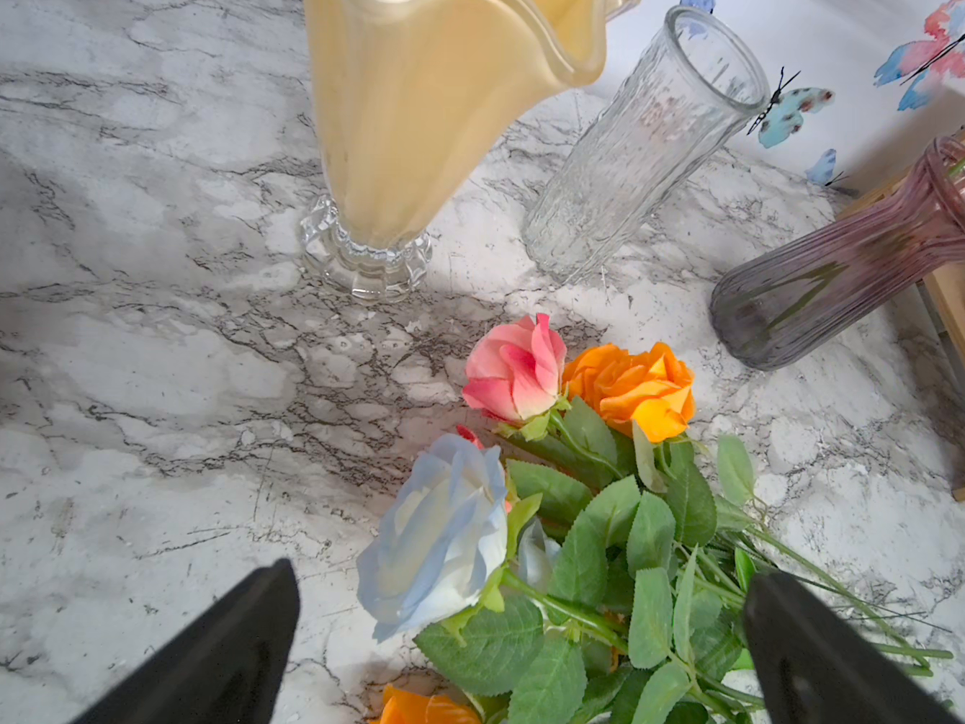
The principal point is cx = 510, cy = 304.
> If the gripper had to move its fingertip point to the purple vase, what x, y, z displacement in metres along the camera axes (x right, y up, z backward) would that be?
(0.229, 0.066, -0.317)
